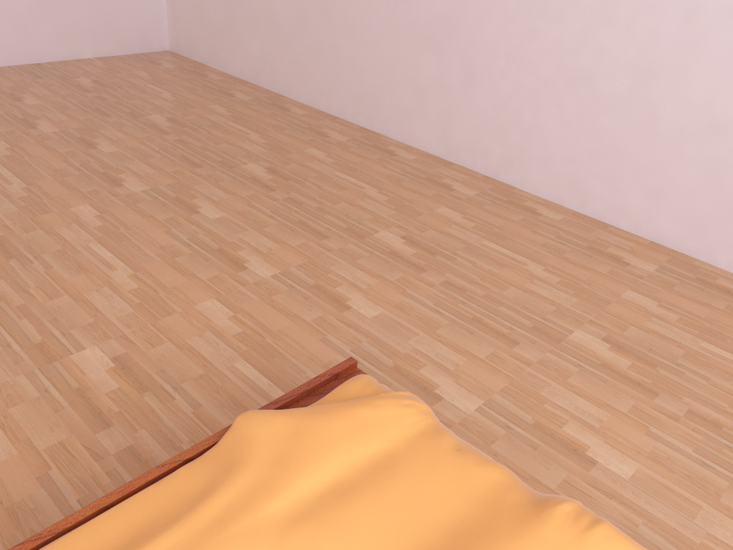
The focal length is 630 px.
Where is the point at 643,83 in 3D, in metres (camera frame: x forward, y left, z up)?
(2.38, -1.04, 0.72)

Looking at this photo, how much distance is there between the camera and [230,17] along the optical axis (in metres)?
3.96

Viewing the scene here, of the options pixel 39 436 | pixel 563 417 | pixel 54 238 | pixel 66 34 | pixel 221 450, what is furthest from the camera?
pixel 66 34

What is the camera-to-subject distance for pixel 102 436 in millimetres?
1408

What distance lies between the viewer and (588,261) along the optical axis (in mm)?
2343

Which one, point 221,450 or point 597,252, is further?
point 597,252

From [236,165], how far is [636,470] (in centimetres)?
204

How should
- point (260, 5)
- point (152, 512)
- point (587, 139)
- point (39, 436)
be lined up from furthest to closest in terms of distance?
point (260, 5), point (587, 139), point (39, 436), point (152, 512)

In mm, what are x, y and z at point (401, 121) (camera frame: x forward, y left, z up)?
(3253, -182, 787)

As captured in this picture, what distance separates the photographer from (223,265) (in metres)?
2.08

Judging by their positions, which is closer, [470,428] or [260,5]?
[470,428]

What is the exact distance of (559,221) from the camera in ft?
8.60

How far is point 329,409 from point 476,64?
2.20 m

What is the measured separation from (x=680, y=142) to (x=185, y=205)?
187 centimetres

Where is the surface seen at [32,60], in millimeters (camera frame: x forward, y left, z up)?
(3929, 2067, 1327)

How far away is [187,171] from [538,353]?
1.68 metres

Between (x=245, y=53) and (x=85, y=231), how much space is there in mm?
2176

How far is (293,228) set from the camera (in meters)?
2.35

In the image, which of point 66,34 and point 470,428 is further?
point 66,34

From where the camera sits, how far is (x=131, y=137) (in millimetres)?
3006

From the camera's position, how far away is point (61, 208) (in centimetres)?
232

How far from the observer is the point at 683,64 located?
2.26m

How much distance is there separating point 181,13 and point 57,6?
769 mm
